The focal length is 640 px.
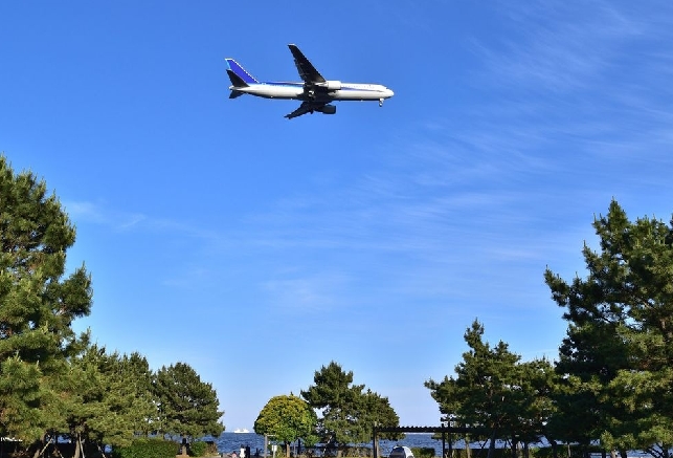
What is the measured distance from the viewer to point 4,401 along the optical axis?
20598 mm

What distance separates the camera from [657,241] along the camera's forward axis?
22978 millimetres

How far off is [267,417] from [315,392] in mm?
8227

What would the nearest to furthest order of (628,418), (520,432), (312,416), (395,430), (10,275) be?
(10,275) < (628,418) < (520,432) < (395,430) < (312,416)

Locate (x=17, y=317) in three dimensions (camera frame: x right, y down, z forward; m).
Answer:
(-10.74, 2.95, 21.02)

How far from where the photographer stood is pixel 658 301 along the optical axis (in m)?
23.2

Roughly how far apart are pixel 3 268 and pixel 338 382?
4975 centimetres

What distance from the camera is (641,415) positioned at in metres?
24.7

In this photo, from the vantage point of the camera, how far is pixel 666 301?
23.0 m

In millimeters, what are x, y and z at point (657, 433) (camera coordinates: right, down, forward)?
(10877, 6915, 22049)

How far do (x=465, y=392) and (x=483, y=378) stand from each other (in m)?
1.49

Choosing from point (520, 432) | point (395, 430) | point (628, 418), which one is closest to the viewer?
point (628, 418)

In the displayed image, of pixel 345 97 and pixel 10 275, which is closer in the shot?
pixel 10 275

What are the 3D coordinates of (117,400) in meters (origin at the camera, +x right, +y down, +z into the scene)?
(-16.86, 13.22, 48.47)

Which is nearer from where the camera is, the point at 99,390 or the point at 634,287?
the point at 634,287

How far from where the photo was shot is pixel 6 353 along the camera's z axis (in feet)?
69.7

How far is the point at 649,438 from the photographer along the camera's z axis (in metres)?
22.1

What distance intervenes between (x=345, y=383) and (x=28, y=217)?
161ft

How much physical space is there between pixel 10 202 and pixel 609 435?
23.9m

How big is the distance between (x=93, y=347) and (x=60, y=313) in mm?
30596

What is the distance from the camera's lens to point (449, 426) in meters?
47.1

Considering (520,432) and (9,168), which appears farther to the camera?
(520,432)

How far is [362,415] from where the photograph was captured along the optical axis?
6737 cm
